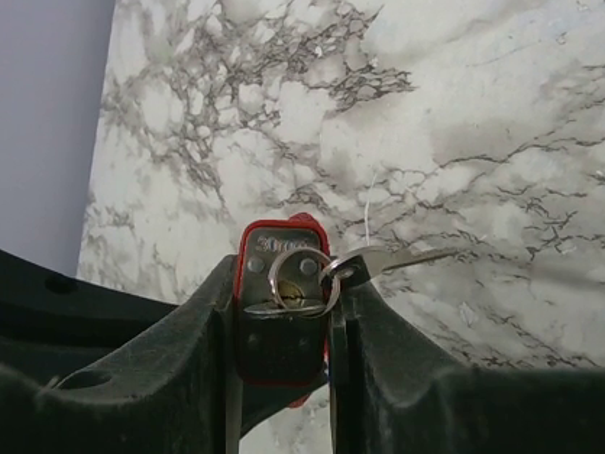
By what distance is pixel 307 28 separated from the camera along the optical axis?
368 mm

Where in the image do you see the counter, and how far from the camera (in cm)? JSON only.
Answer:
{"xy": [544, 64], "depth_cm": 22.9}

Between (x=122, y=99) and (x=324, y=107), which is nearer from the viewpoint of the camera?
(x=324, y=107)

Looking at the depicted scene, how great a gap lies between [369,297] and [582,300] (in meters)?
0.138

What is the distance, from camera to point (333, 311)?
0.374 ft

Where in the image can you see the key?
[407,259]

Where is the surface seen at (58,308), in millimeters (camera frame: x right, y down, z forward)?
(-71, 24, 168)

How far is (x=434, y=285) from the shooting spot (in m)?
0.271

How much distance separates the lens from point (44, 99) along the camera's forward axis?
0.719 meters

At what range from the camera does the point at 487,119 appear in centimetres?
25.1

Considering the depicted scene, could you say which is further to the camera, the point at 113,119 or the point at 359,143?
the point at 113,119

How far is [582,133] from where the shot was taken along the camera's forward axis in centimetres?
21.6

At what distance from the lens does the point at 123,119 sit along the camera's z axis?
0.651 meters

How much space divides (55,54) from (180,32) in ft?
0.874

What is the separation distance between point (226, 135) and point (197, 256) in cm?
10.3

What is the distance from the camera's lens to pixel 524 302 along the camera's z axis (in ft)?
0.764

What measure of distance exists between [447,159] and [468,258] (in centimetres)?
4.8

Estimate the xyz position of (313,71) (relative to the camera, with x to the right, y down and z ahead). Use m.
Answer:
(0.007, -0.100, 0.360)

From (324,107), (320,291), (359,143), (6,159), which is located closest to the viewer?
(320,291)
